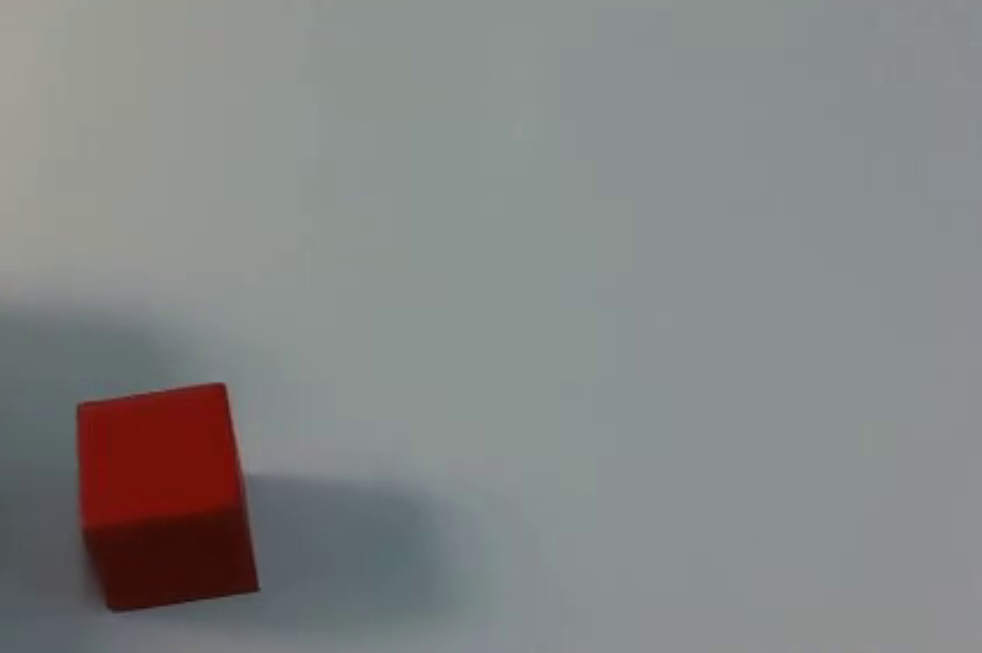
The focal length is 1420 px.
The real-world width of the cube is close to 4.9 cm.
